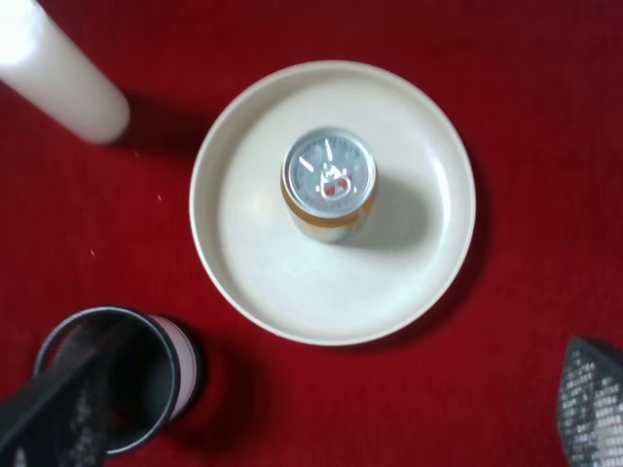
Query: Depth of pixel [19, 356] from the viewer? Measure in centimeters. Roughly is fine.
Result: 46 centimeters
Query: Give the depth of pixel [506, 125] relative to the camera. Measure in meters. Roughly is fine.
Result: 0.47 meters
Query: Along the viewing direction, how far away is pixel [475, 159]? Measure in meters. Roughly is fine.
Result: 0.47 meters
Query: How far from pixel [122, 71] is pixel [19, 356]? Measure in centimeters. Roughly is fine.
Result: 24 centimeters
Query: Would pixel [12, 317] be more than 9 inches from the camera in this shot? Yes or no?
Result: yes
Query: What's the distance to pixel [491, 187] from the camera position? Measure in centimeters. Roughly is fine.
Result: 47 centimeters
